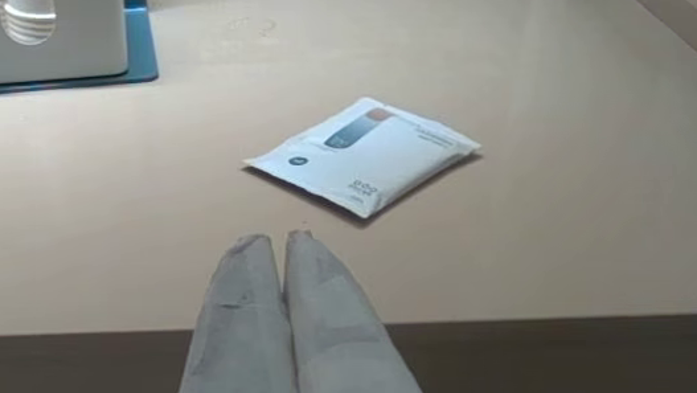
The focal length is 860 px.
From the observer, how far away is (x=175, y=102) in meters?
0.64

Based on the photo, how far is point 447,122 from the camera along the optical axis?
0.63 metres

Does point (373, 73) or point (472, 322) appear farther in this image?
point (373, 73)

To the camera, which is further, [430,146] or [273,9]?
[273,9]

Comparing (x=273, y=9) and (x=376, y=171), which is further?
(x=273, y=9)

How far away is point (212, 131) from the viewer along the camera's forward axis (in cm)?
60.4

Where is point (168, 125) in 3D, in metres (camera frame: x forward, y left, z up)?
(0.610, 0.128, 0.050)

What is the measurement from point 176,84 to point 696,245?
1.229 feet

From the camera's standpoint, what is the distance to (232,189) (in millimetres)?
540

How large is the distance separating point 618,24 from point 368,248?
16.43 inches

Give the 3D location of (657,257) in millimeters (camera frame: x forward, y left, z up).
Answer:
(505, -166, -35)

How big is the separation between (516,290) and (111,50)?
0.36 meters

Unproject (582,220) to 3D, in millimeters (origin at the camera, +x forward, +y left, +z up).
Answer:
(533, -133, -16)

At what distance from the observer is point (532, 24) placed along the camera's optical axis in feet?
2.62

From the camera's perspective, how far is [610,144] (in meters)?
0.62

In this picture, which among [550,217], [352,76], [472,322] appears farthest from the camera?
[352,76]

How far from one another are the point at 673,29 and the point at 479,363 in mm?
452

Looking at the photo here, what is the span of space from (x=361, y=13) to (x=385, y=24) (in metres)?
0.03

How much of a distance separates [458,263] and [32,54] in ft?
1.19

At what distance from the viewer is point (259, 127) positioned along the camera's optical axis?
24.06 inches

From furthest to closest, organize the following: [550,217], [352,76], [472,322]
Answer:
1. [352,76]
2. [550,217]
3. [472,322]

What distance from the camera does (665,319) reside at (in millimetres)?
463

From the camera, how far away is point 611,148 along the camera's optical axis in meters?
0.61
